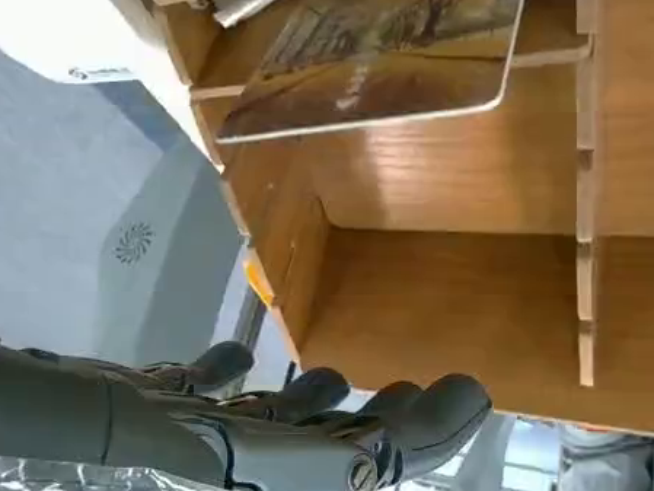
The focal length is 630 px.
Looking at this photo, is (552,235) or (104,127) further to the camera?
(104,127)

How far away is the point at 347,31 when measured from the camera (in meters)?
0.13

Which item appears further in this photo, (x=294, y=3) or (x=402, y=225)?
(x=402, y=225)

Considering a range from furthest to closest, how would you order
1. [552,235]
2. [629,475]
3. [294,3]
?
[629,475]
[552,235]
[294,3]

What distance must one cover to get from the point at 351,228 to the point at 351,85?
12.9 centimetres

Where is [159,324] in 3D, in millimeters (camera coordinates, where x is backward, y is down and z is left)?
(-1161, 147, 314)

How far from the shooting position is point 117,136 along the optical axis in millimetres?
1896

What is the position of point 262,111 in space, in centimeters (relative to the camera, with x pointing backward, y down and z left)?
(-12.1, -2.6, 1.3)

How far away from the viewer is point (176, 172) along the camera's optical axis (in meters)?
1.29

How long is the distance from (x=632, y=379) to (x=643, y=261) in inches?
1.50

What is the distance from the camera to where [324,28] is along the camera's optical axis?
0.14 meters

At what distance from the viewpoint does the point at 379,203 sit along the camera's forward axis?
23.1 centimetres

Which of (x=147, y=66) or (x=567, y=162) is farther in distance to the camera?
(x=147, y=66)

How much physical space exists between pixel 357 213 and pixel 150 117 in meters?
1.64

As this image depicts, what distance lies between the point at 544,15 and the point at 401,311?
115 mm

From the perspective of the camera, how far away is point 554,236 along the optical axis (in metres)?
0.21

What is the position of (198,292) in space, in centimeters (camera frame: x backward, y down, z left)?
(-125.3, 9.3, 25.9)

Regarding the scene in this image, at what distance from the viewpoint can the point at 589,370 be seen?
0.18 m

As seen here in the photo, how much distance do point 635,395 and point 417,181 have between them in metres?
0.09

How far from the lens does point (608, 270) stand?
202 millimetres

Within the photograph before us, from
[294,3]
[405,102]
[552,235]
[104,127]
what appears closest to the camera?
[405,102]

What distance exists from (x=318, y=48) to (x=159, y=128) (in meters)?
1.76

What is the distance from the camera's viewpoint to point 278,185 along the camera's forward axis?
211 millimetres
